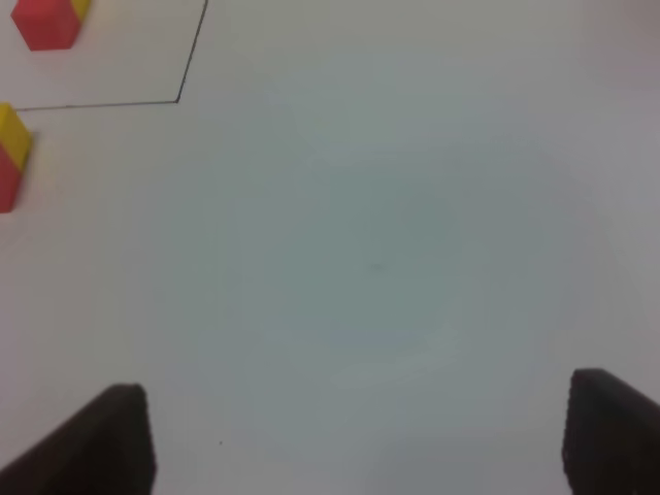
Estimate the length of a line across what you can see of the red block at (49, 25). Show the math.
Actual size ≈ 5.8 cm
Edges: (17, 25), (80, 25)
Size in pixels = 80 - 17 = 63 px
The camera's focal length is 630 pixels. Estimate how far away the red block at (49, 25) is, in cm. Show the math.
Distance from the camera = focal length · actual size / size in pixels = 630 · 5.8 / 63 = 58.0 cm
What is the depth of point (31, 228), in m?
0.463
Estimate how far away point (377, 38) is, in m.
0.564
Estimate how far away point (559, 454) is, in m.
0.333
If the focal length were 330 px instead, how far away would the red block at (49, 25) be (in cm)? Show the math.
Distance from the camera = focal length · actual size / size in pixels = 330 · 5.8 / 63 = 30.4 cm
